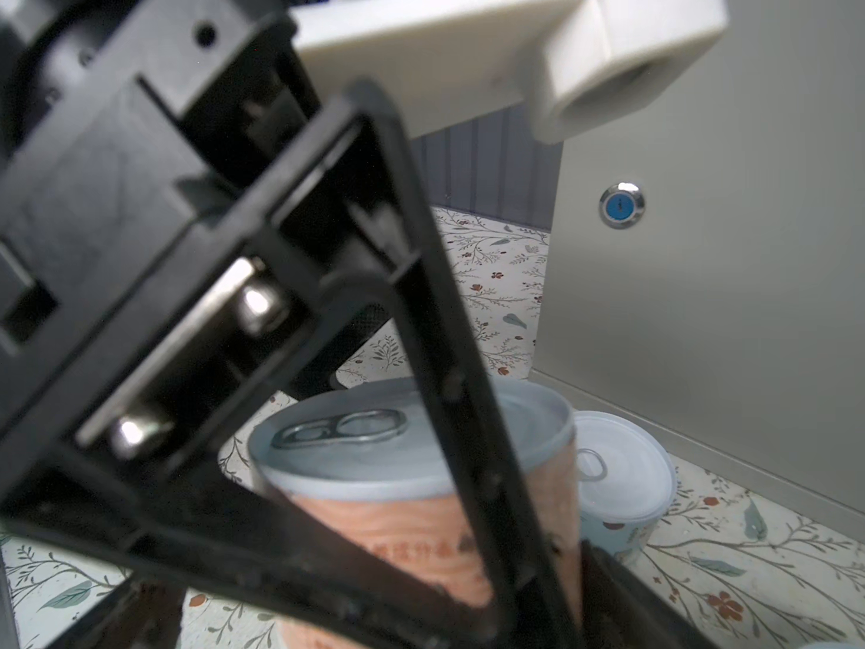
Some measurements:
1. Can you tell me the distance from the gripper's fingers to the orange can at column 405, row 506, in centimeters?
The separation between the fingertips and the orange can at column 405, row 506 measures 4.3 cm.
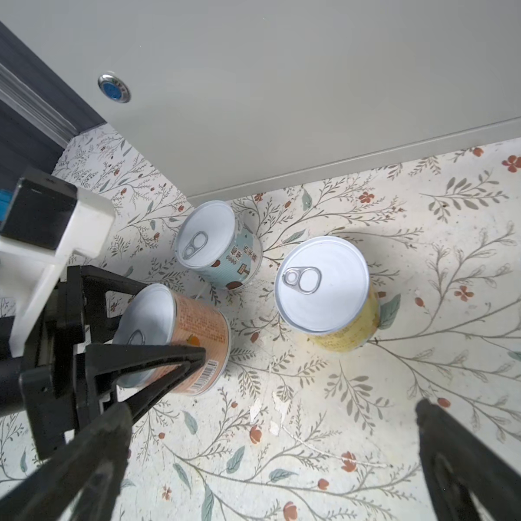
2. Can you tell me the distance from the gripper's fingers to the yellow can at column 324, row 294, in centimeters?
The separation between the fingertips and the yellow can at column 324, row 294 measures 13.3 cm.
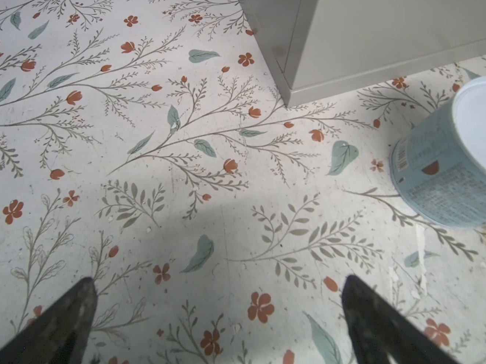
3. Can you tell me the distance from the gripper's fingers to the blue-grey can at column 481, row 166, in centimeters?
The separation between the fingertips and the blue-grey can at column 481, row 166 measures 14.5 cm.
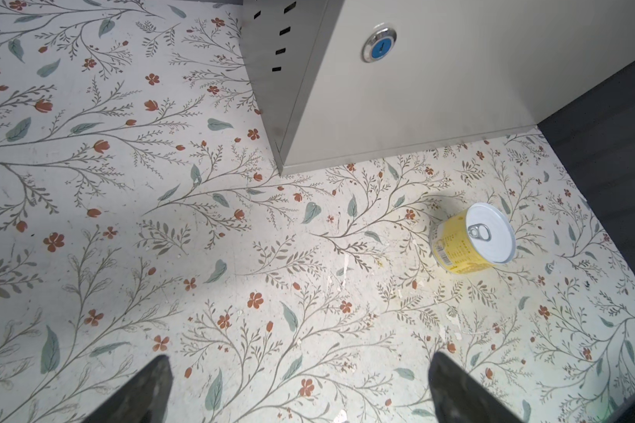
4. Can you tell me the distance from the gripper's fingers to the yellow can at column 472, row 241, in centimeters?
The separation between the fingertips and the yellow can at column 472, row 241 measures 29.6 cm.
